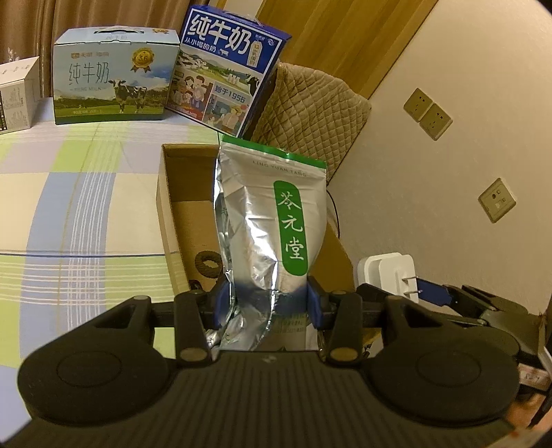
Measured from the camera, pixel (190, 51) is 46cm away.
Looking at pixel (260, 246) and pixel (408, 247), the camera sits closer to pixel (260, 246).
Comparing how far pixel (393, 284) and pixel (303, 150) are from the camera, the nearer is pixel (393, 284).
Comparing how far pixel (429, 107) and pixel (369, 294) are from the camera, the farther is pixel (429, 107).
